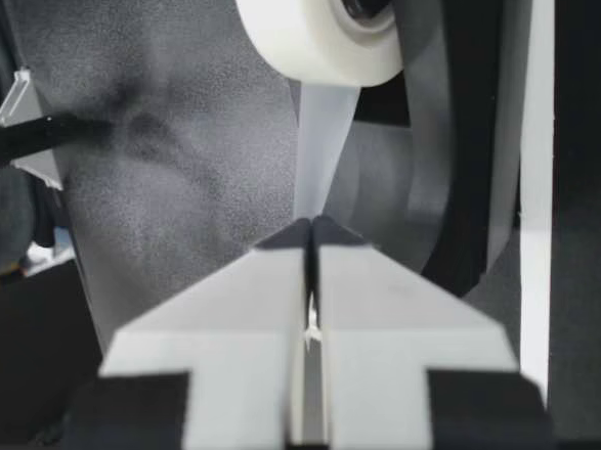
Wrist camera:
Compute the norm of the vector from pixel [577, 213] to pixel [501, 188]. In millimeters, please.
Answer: Roughly 24 mm.
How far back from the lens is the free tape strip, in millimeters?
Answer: Roughly 163 mm.
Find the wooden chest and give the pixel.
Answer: No wooden chest visible.
